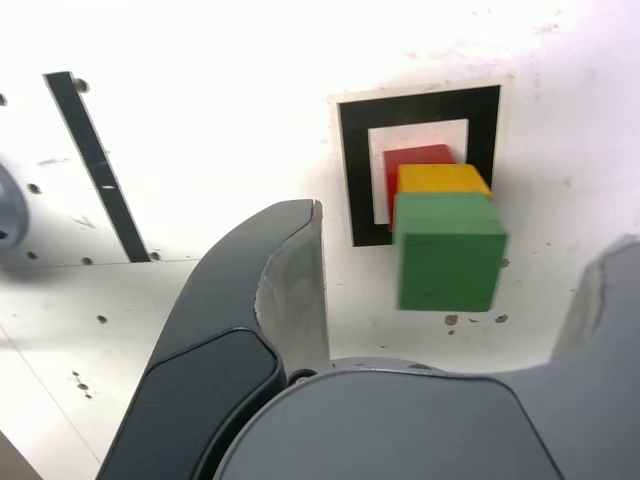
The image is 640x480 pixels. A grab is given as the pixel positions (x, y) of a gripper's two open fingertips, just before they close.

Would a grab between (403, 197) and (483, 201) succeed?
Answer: No

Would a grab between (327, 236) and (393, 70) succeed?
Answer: No

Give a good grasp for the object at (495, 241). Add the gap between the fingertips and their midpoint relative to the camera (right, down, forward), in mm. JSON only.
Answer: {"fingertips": [[369, 229], [513, 217]], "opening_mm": 66, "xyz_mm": [58, -8, 185]}

